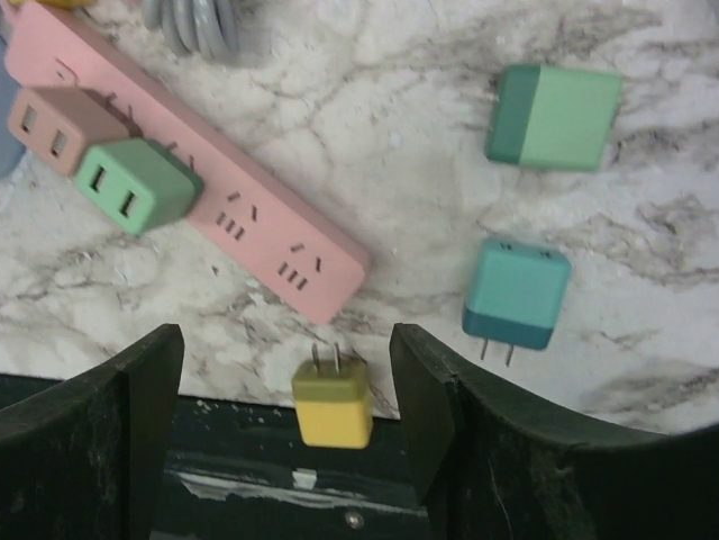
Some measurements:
Going left to right through the image, is the pink power strip at 284,242 the first of the plug at 522,272 and the pink power strip at 284,242 you would count?
=> Yes.
Would pulling the plug at 522,272 toward the pink power strip at 284,242 mean dragging it to the left in the image?
=> Yes.
